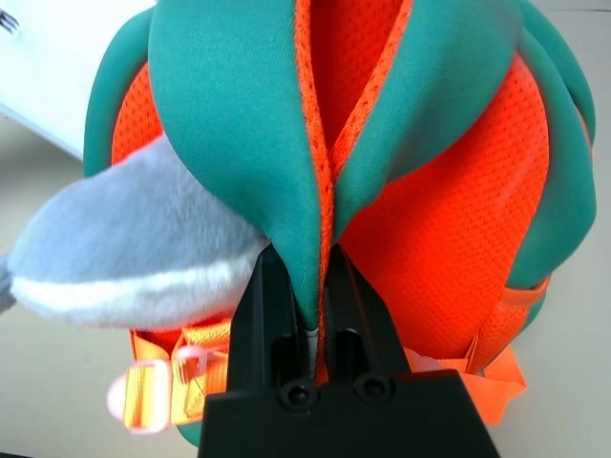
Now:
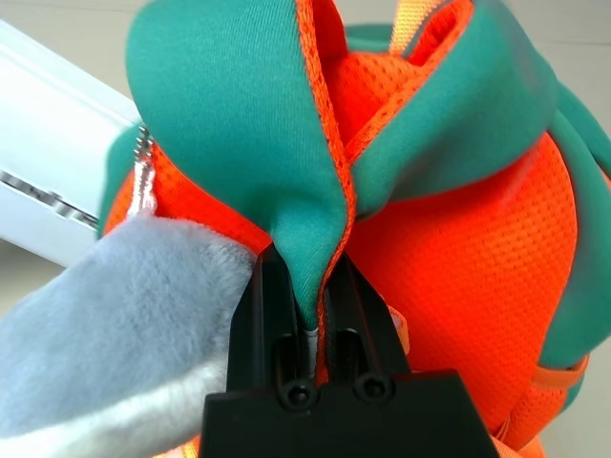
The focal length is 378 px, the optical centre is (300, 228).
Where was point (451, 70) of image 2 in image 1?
moved
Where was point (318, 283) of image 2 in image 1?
moved
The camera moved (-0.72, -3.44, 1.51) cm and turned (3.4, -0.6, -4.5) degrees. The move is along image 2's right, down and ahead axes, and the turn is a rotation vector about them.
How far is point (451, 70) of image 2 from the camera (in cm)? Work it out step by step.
Same point in image 1: it moved, so can't triangulate
Depth ≈ 9.1 cm
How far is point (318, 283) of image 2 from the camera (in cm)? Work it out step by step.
Same point in image 1: it moved, so can't triangulate
Depth ≈ 9.9 cm
